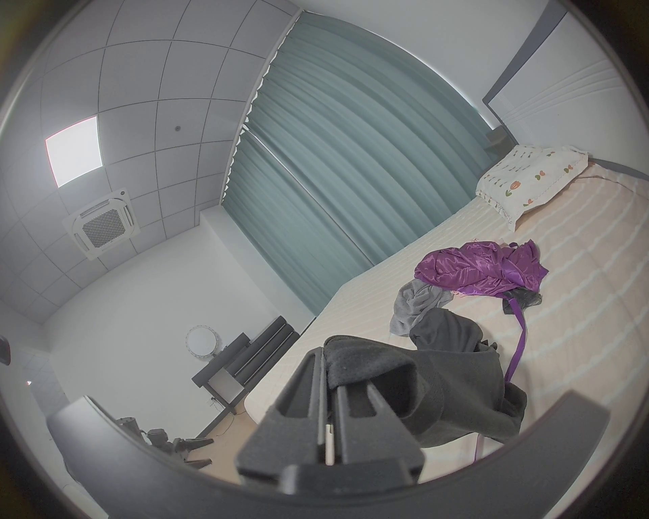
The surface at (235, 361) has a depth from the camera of 207.8 centimetres.
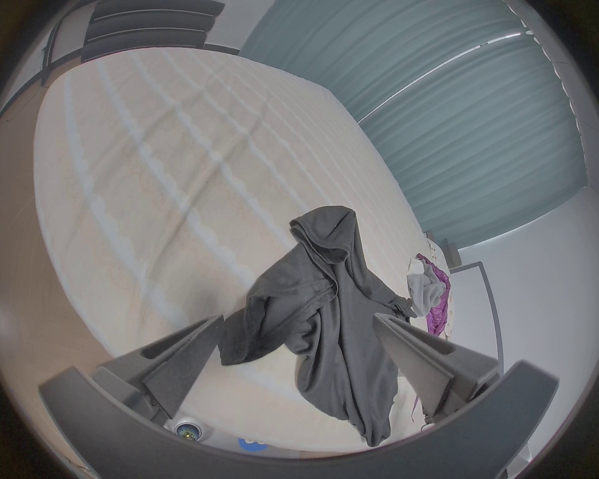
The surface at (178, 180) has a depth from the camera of 15.0 centimetres.
